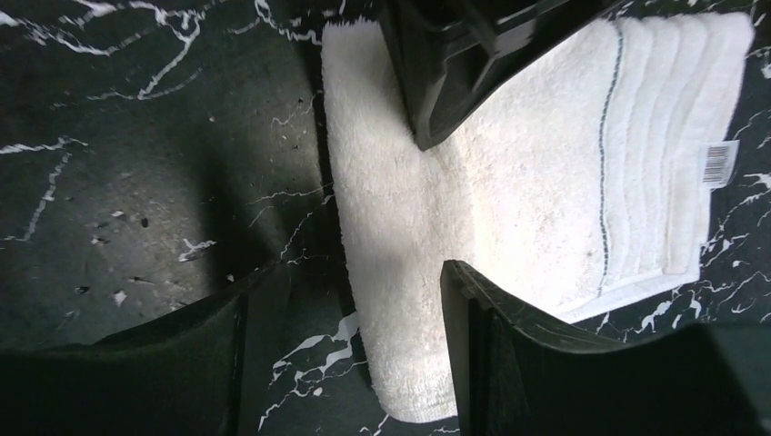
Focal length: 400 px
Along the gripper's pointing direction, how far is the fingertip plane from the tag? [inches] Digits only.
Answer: 3.9
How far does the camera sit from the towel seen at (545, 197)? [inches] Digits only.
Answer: 8.0
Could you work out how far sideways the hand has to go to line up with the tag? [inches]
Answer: 8.4 right
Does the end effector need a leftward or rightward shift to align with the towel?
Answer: right
